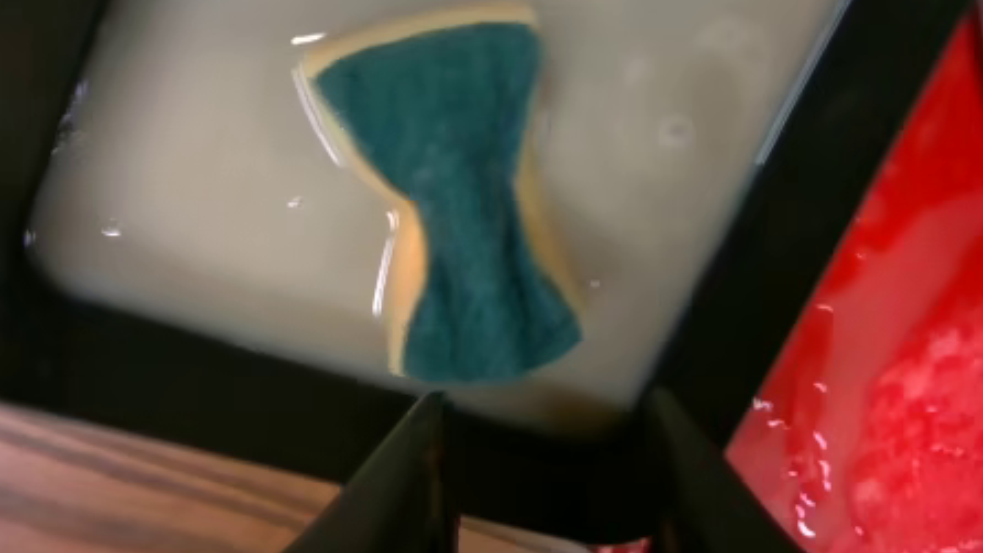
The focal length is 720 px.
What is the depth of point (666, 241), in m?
0.211
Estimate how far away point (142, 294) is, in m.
0.179
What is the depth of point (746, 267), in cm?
20.6
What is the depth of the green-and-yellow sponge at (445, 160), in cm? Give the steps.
Real size ≈ 9.7 cm
Edge pixels: (407, 18), (505, 379)
Size in the image = √((505 - 407)² + (379 - 18)²) = 374 px
Distance from the camera = focal length · real size / size in the image = 720 · 9.7 / 374 = 18.7 cm
